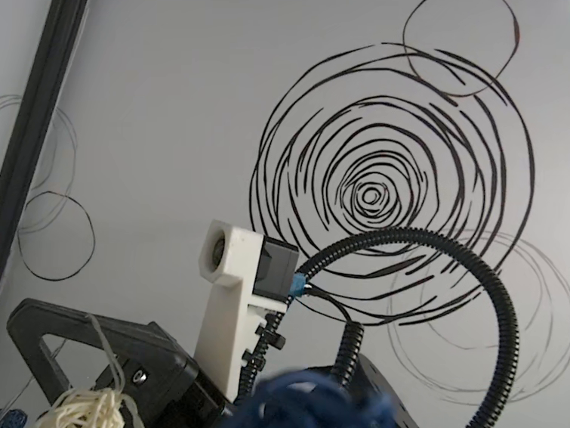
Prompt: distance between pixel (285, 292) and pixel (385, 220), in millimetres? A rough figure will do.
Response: 348

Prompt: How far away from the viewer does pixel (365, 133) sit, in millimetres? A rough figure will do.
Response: 611

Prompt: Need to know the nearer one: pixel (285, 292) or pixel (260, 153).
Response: pixel (285, 292)

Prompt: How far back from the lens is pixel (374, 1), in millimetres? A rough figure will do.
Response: 610

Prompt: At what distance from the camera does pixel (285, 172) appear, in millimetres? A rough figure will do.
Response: 626

